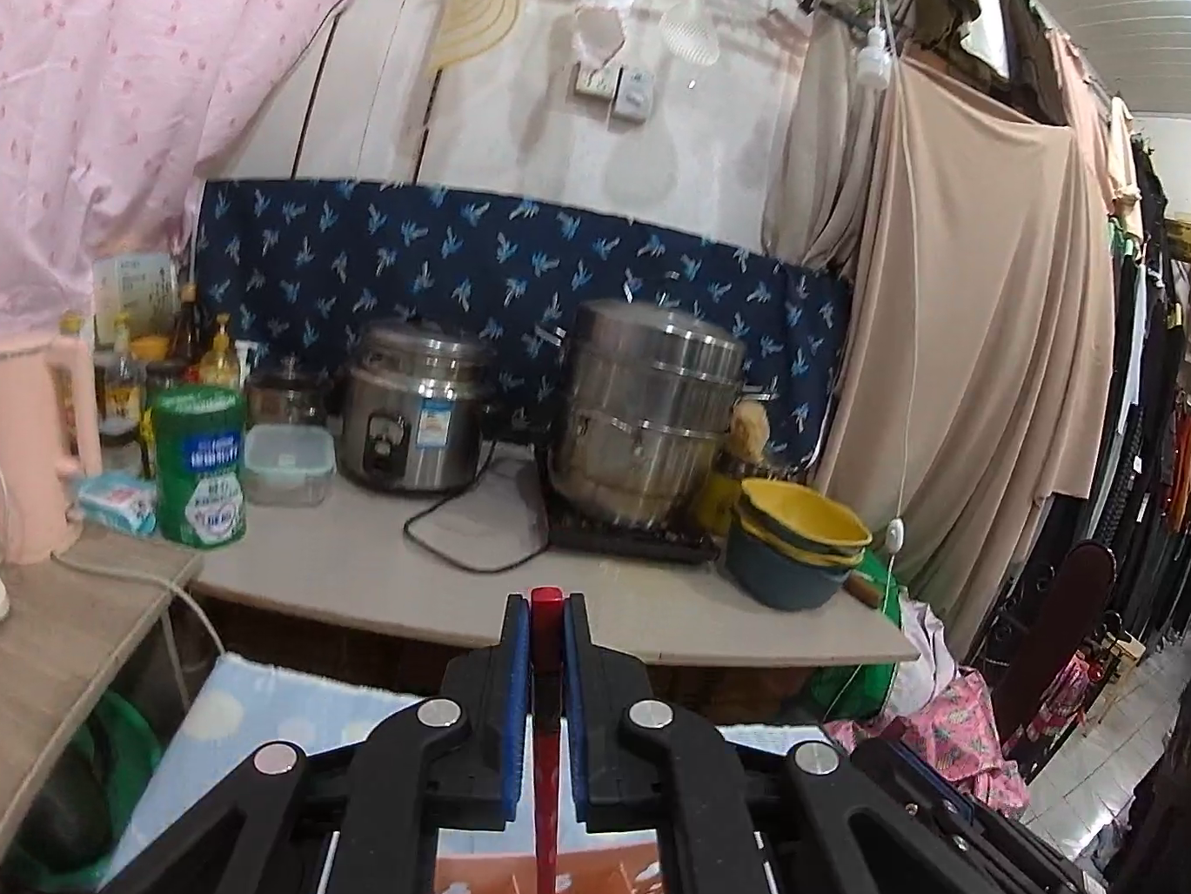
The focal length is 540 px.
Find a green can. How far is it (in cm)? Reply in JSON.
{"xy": [201, 467], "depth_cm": 53.0}
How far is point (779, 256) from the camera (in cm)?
109.2
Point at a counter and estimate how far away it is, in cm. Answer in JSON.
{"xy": [632, 610], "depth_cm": 68.4}
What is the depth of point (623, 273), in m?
1.009
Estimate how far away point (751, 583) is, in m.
0.777
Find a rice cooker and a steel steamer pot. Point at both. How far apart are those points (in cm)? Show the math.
Rice cooker: at (414, 419), depth ≈ 78.6 cm
Steel steamer pot: at (649, 410), depth ≈ 73.1 cm
Offset across the image ≈ 34.1 cm
Depth offset = 78.6 − 73.1 = 5.5 cm
Straight-line distance = √(offset across the image² + depth offset²) = √(34.1² + 5.5²) = 34.5 cm
